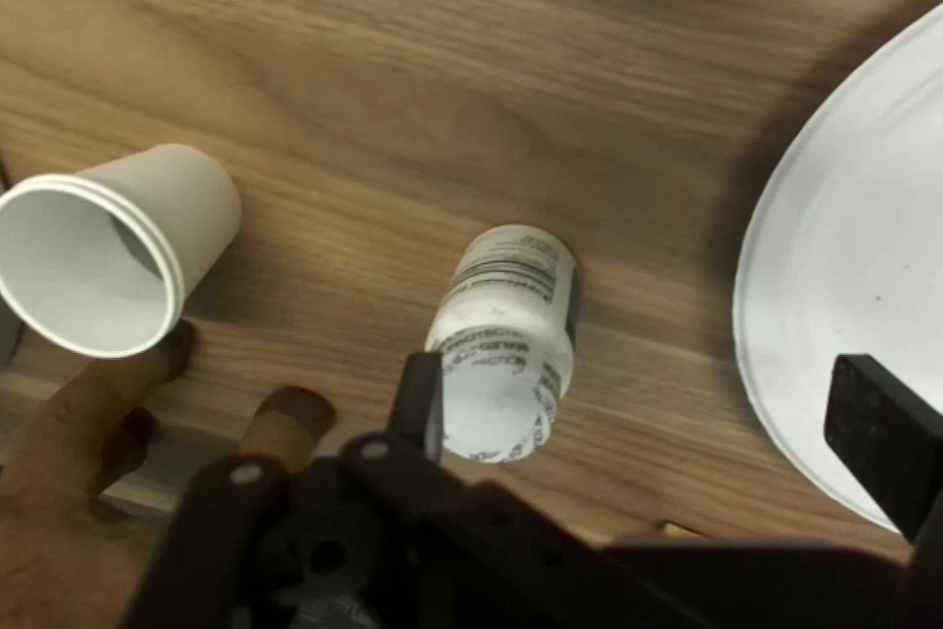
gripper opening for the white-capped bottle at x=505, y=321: 1.7 inches.
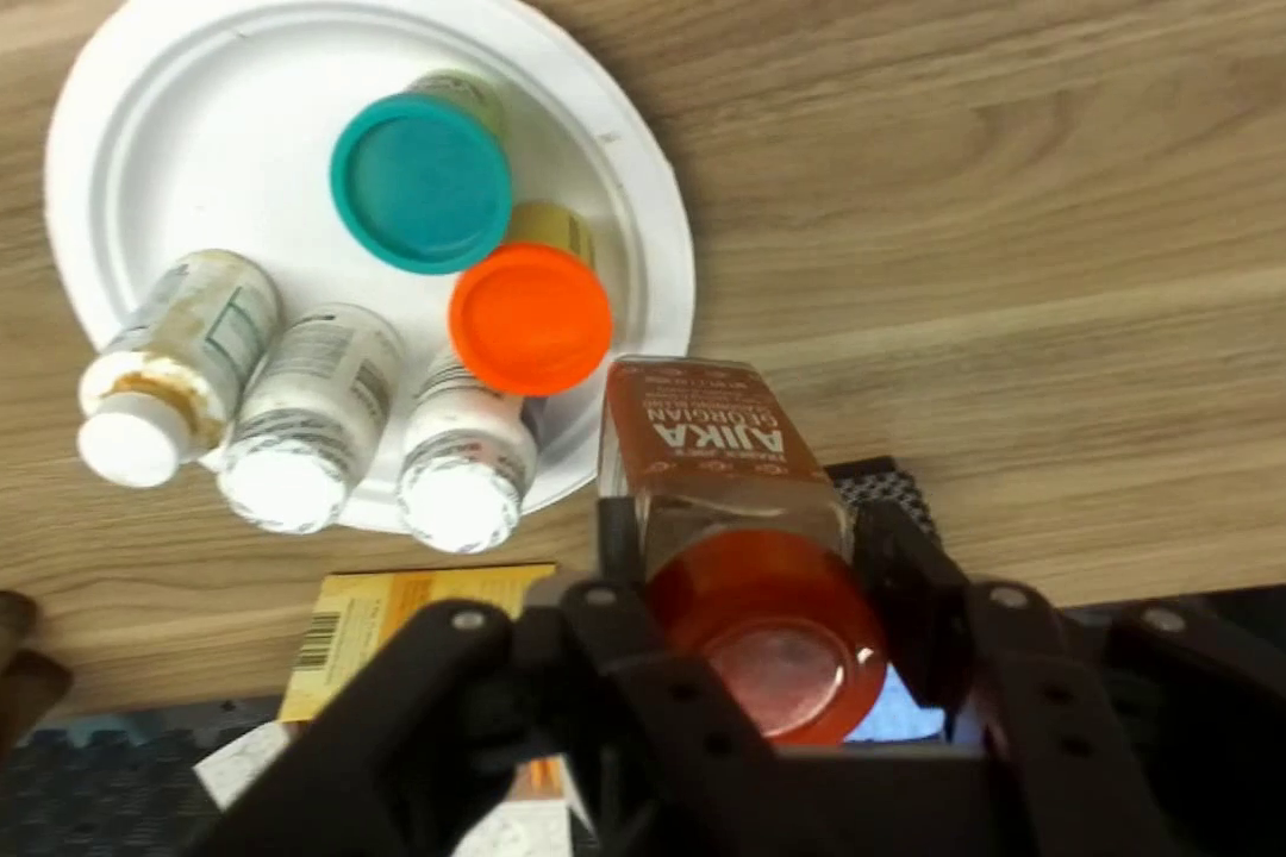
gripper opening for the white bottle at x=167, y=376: 1.6 inches.
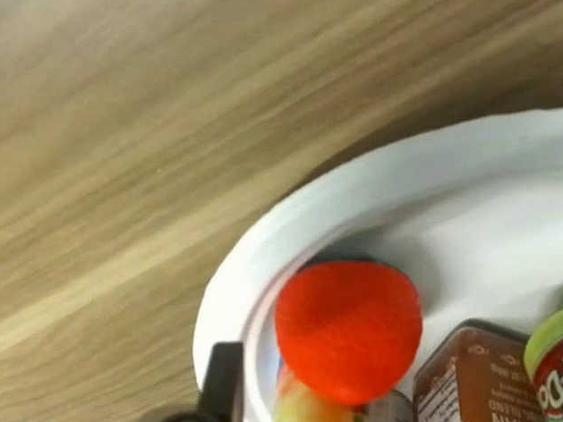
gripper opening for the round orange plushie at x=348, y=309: 1.7 inches.
